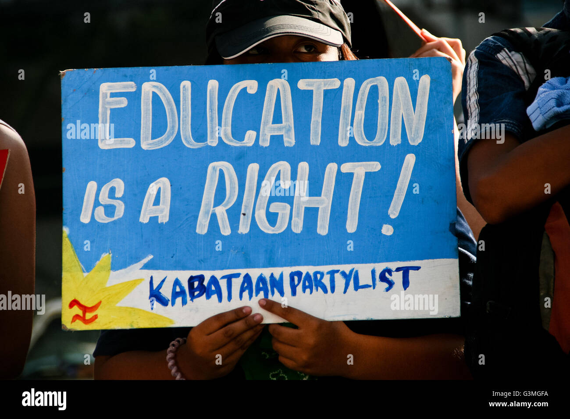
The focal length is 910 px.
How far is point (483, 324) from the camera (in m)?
1.171
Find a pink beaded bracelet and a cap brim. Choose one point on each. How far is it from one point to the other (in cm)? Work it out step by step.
Pink beaded bracelet: pixel (173, 357), depth ≈ 130.7 cm
Cap brim: pixel (272, 30), depth ≈ 134.0 cm
Difference across the image ≈ 49.7 cm
Depth difference = 134.0 − 130.7 = 3.3 cm
Total distance = √(difference across the image² + depth difference²) = √(49.7² + 3.3²) = 49.8 cm
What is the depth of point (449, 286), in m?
1.280
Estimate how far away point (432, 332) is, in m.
1.320
